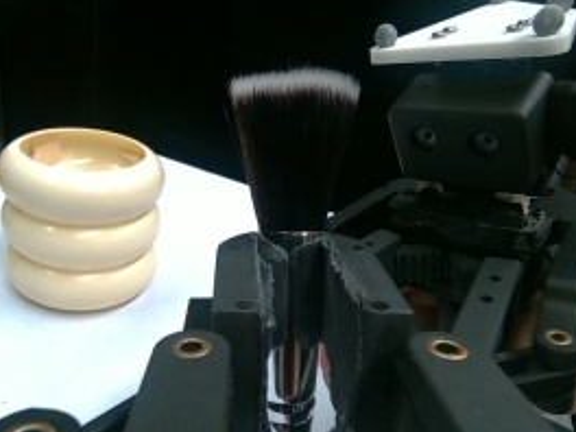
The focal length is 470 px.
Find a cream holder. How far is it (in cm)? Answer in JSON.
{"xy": [103, 271], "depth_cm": 30.1}
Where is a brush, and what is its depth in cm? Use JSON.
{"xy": [291, 108], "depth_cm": 8.2}
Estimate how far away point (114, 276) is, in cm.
30.5
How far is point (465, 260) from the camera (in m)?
0.147
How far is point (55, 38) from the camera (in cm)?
129.3
